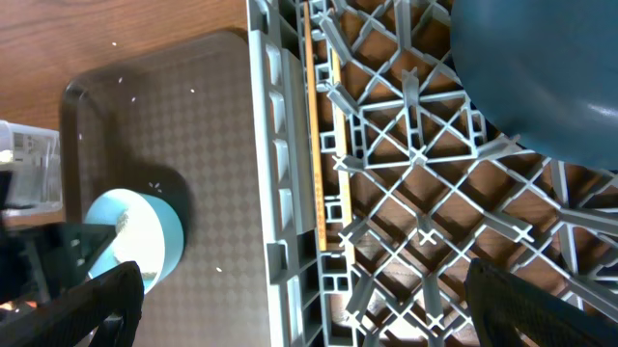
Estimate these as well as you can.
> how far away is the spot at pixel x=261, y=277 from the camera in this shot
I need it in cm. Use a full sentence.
Along the camera's viewing axis, the spot at pixel x=261, y=277 is 33.2 centimetres out.
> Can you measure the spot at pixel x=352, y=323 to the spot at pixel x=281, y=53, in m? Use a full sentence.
Measured in 3D, the distance from the spot at pixel x=352, y=323 to the spot at pixel x=281, y=53 is 0.251 metres.
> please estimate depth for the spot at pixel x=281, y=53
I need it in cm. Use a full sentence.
The range from the camera to the spot at pixel x=281, y=53 is 27.0 centimetres.
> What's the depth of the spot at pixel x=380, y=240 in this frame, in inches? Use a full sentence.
The distance between the lens and the spot at pixel x=380, y=240 is 11.0 inches.
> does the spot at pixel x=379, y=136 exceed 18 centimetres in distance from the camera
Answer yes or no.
yes
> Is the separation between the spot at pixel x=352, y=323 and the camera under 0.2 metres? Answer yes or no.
no
